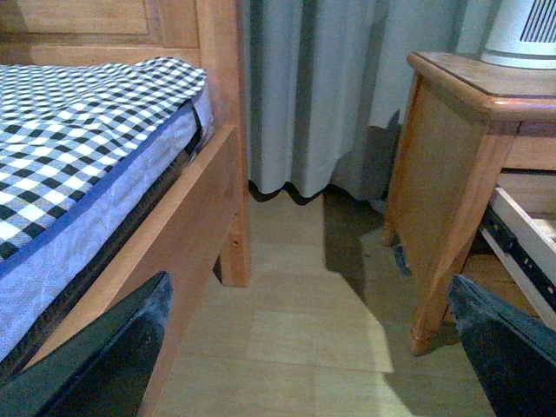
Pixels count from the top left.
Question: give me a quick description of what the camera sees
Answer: A bedroom scene with a wooden-framed bed and checked mattress on the left, a wooden cabinet with an open drawer on the right, a grey-blue curtain behind, and dark gripper fingers at the bottom corners.

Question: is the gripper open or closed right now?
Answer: It's open, with the two fingers wide apart.

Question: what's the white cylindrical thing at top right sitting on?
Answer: It's on top of the wooden nightstand.

Question: What depth does the camera see the checked mattress at (x=79, y=156) at? Reply in plain English.
Answer: The checked mattress at (x=79, y=156) appears at a camera distance of 262 millimetres.

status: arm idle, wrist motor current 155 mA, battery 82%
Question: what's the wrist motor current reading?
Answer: 155 mA

